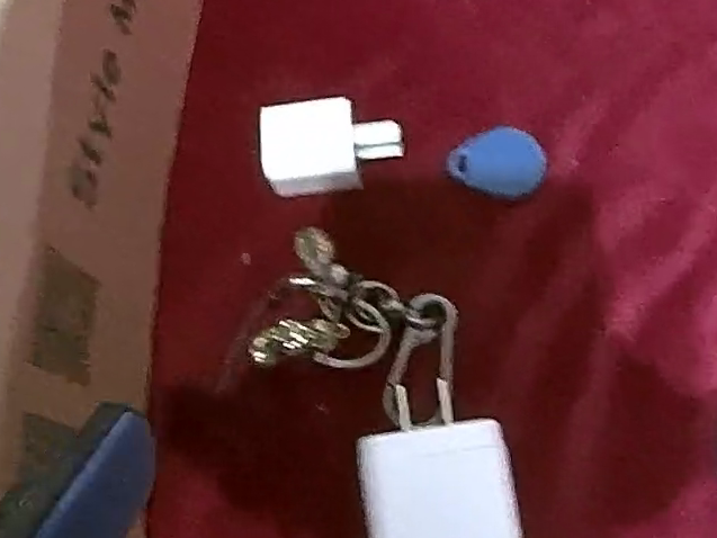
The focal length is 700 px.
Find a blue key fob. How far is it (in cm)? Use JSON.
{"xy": [499, 161], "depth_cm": 24.4}
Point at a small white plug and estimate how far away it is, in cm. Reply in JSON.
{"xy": [310, 145], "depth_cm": 22.5}
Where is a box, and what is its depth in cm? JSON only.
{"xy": [93, 102], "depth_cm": 18.8}
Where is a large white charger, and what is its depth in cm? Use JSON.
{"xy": [441, 509], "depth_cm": 18.2}
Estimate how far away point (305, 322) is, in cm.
22.6
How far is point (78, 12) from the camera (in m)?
0.175
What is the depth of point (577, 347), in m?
0.224
